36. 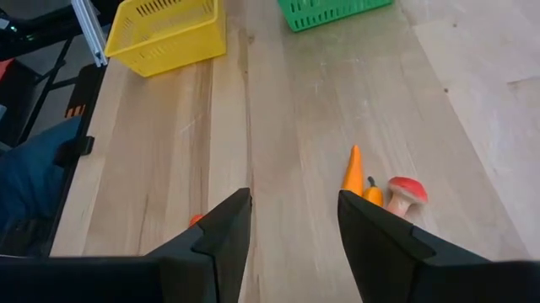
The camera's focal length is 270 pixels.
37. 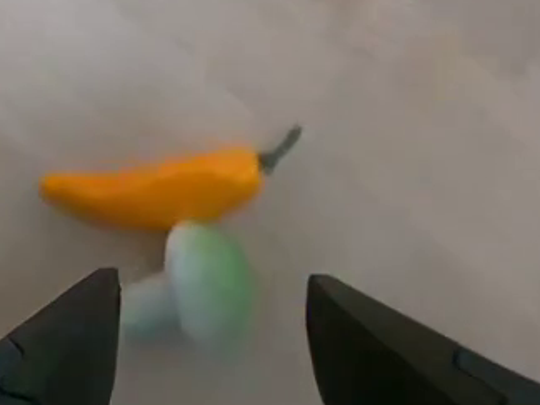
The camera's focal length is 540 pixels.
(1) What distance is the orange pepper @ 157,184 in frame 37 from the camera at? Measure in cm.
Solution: Around 12.3 cm.
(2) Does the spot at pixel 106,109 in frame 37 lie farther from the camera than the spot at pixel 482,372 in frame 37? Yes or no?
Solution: Yes.
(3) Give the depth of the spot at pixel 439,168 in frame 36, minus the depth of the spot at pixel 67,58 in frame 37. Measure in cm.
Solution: 9.6 cm.
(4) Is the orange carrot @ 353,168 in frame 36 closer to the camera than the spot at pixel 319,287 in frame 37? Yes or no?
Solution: No.
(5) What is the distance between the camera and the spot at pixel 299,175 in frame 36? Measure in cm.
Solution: Around 25.0 cm.
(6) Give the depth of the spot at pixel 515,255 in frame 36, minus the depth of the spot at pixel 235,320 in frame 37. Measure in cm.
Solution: 4.4 cm.
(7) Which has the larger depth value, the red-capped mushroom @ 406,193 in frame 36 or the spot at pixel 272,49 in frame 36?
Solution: The spot at pixel 272,49 in frame 36.
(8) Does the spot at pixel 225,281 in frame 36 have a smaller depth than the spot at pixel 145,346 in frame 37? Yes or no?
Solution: Yes.
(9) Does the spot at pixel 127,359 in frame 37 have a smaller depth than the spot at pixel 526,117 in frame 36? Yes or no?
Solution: Yes.
